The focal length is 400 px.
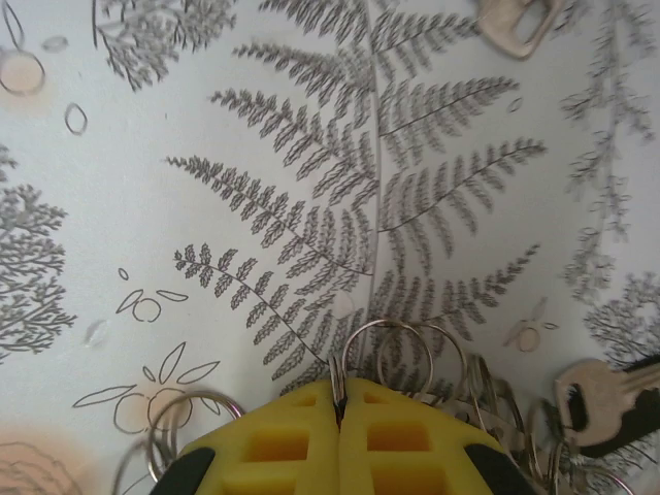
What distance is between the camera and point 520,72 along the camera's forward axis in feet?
0.373

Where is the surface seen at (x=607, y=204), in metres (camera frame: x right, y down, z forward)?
(0.085, -0.013, 0.123)

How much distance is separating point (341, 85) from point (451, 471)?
0.286 feet

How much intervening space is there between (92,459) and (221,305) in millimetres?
46

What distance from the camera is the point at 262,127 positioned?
98mm

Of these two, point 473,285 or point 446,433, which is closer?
point 446,433

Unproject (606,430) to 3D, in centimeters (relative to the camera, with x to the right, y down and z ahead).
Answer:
(8.6, 5.8, 12.5)

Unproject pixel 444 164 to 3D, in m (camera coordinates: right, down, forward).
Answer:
(0.030, -0.023, 0.109)

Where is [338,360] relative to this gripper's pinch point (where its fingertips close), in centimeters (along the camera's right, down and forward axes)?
(0.0, -0.6, 1.1)

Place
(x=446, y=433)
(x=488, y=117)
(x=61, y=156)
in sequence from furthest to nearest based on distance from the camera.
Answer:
1. (x=488, y=117)
2. (x=61, y=156)
3. (x=446, y=433)

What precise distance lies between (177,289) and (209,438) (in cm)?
3.9

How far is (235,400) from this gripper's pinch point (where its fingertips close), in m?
0.026

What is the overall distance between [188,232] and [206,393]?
0.039 metres

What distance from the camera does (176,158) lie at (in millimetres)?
94

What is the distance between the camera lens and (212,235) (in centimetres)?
9.6

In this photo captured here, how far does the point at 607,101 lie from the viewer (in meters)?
0.121

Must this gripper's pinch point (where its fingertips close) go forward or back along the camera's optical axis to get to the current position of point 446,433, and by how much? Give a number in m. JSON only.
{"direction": "back", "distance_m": 0.027}

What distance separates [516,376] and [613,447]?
0.144 feet

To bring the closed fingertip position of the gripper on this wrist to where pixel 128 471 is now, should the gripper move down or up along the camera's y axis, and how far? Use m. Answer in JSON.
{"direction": "down", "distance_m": 0.017}

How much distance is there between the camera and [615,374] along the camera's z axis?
4.96 inches

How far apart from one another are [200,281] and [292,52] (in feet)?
0.197

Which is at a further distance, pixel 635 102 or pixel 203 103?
pixel 635 102

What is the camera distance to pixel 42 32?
86 mm

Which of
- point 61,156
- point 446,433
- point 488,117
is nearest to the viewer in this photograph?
point 446,433

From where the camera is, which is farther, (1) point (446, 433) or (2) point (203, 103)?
(2) point (203, 103)

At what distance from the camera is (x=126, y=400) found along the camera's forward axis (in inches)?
3.67

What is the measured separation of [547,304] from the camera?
11.9 cm
